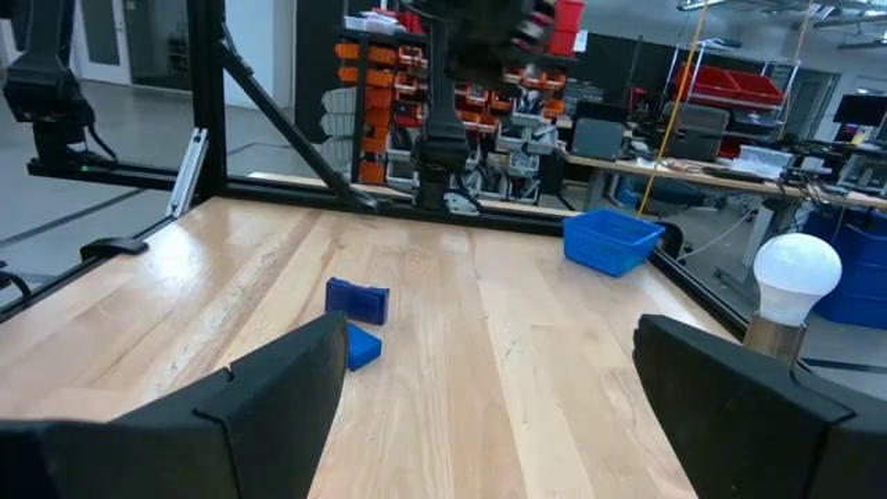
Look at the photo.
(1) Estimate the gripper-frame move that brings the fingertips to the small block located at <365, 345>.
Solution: Left 80 mm, down 154 mm, forward 236 mm.
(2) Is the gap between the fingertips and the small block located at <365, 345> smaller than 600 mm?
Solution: Yes.
